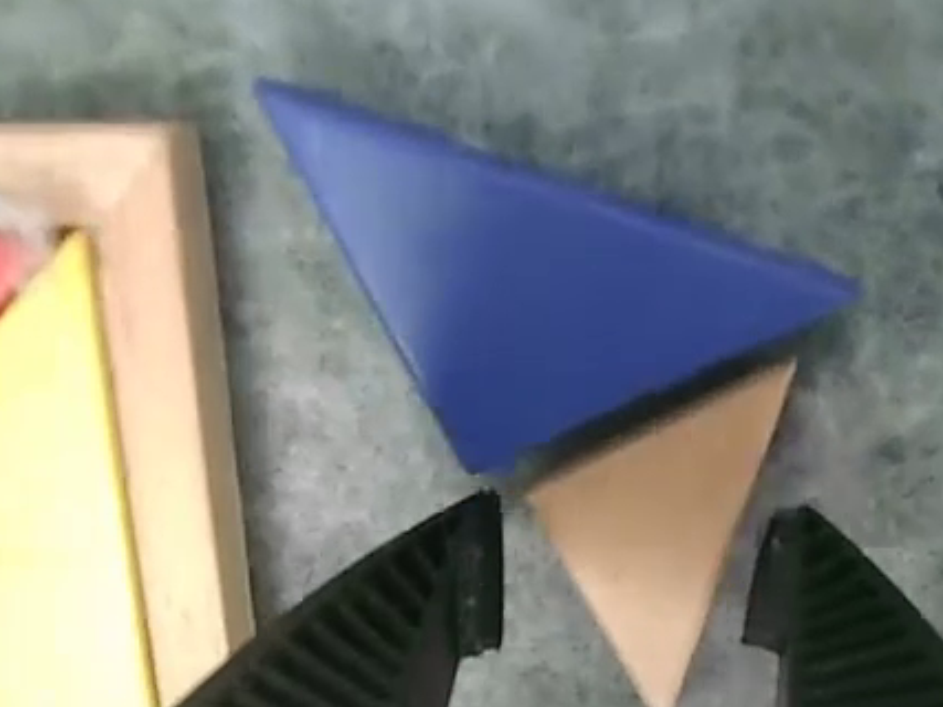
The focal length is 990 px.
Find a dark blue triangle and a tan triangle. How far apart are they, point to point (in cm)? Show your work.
Dark blue triangle: at (531, 297), depth ≈ 10.9 cm
Tan triangle: at (661, 502), depth ≈ 12.0 cm
Gap across the image ≈ 2.8 cm
Depth gap = 12.0 - 10.9 = 1.1 cm
Straight-line distance = sqrt(gap across the image^2 + depth gap^2) = sqrt(2.8^2 + 1.1^2) = 3.0 cm
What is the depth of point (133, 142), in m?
0.106
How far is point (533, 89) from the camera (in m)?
0.110
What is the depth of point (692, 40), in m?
0.108
